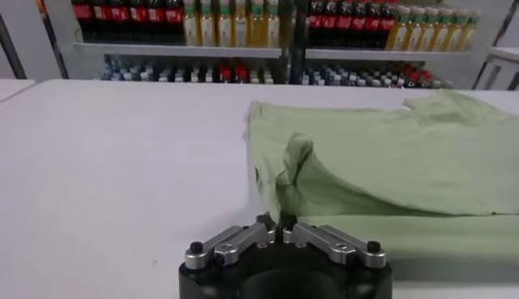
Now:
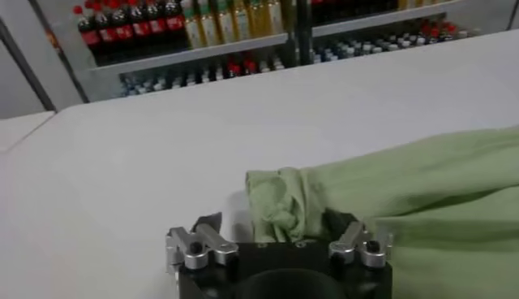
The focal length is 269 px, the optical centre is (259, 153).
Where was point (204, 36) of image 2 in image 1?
[201, 36]
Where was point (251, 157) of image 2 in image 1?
[235, 162]
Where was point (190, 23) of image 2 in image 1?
[189, 20]
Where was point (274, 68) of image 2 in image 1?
[264, 80]
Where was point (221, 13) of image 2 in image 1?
[222, 17]
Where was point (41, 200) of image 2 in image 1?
[9, 170]
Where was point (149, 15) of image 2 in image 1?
[149, 2]
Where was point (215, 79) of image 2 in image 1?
[204, 79]
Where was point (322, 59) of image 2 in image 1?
[310, 80]
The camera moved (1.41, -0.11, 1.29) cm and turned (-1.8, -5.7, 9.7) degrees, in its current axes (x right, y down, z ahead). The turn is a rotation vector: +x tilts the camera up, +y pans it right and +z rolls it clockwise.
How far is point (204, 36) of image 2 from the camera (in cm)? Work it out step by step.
Same point in image 1: (201, 36)
Lens distortion: small
Without the rotation = (201, 36) rotated by (1.8, 5.7, -9.7) degrees = (208, 37)
Shift in x = 208 - 204 = 4 px, too small to triangulate
Depth ≈ 116.9 cm
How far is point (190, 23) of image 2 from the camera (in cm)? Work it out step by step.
Same point in image 1: (189, 20)
Lens distortion: small
Without the rotation = (189, 20) rotated by (1.8, 5.7, -9.7) degrees = (194, 24)
Shift in x = 194 - 190 = 4 px, too small to triangulate
Depth ≈ 113.2 cm
